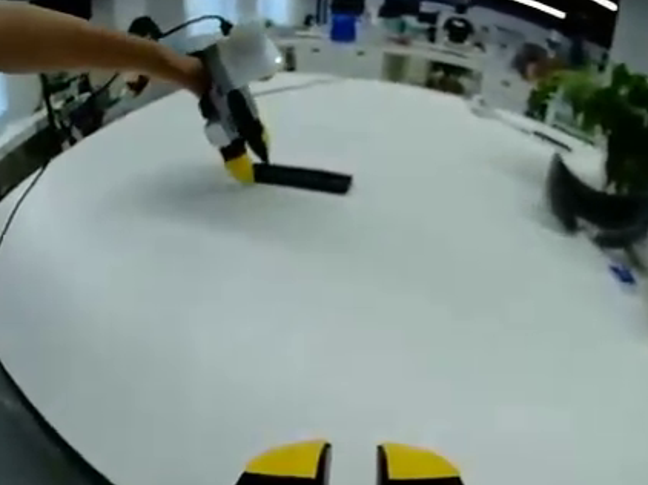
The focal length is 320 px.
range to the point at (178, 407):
19 cm.
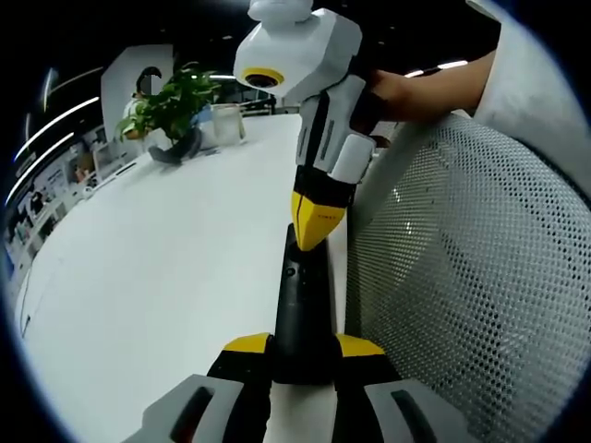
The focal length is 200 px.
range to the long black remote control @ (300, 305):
13 cm.
